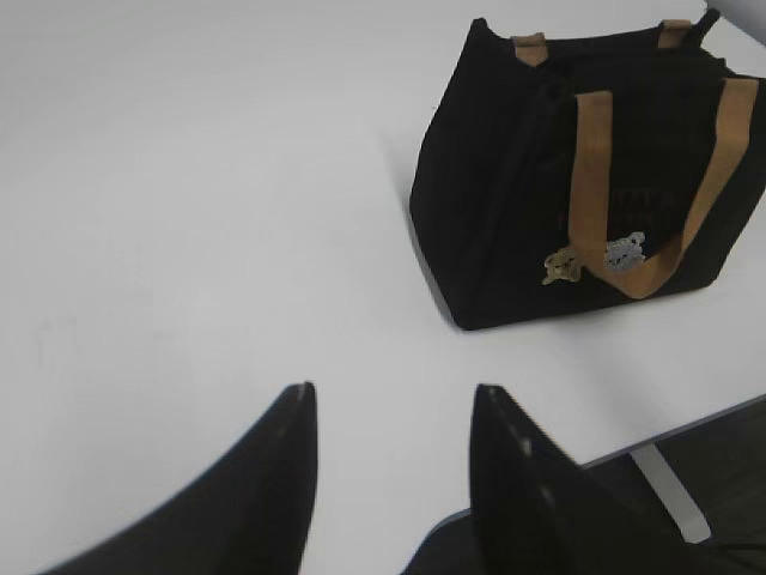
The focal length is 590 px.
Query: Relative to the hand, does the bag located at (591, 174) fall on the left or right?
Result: right
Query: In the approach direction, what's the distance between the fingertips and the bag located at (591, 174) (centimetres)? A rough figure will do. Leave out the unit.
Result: 19
